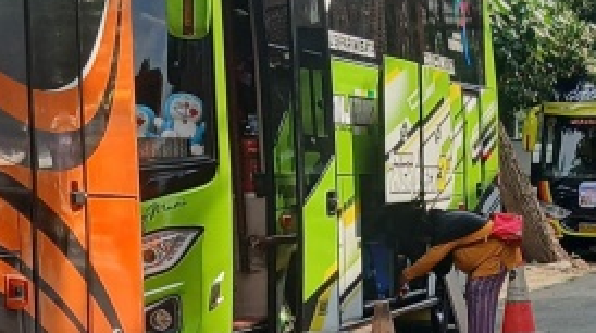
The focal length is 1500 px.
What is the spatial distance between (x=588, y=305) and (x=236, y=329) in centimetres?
854

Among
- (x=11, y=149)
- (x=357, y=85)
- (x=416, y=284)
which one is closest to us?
(x=11, y=149)

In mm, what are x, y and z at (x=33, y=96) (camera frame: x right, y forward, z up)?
(-878, 5109, 234)

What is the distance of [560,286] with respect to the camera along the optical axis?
21240mm

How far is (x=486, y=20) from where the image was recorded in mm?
16607

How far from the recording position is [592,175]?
1056 inches

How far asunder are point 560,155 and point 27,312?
22950 millimetres

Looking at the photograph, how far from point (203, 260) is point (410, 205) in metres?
4.33

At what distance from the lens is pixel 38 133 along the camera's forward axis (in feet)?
16.9

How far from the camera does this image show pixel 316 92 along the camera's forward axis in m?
10.5

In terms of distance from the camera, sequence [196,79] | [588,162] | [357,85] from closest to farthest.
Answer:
[196,79], [357,85], [588,162]

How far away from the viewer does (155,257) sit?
8992 millimetres

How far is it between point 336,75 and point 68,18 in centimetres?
543

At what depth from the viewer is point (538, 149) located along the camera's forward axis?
27196 mm

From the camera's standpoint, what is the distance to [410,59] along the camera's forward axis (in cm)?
1316

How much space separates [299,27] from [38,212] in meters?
5.29

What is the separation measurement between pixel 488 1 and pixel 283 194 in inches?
339

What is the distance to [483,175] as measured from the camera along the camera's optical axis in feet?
53.1

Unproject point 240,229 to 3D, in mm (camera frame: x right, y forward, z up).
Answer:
(-370, 9819, -407)

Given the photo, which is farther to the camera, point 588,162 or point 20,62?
point 588,162

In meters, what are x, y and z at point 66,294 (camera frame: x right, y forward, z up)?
(-0.82, 5.43, -0.45)

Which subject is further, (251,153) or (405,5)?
(405,5)

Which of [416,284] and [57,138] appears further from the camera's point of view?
[416,284]
